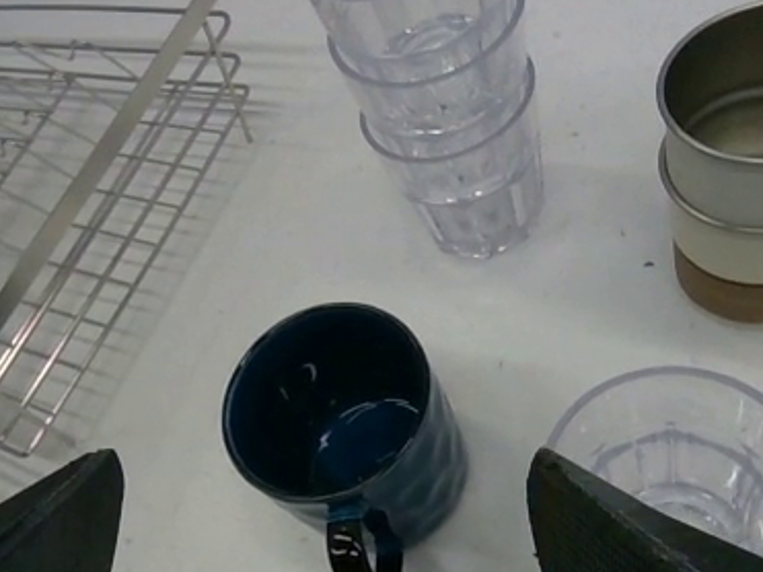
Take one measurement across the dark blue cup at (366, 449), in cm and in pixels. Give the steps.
Actual span ≈ 11.4 cm
Opposite edges: (265, 333), (435, 529)
Apparent span = √((435 − 265)² + (529 − 333)²) = 259 px
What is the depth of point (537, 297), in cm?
40.5
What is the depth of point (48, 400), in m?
0.496
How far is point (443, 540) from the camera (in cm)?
36.3
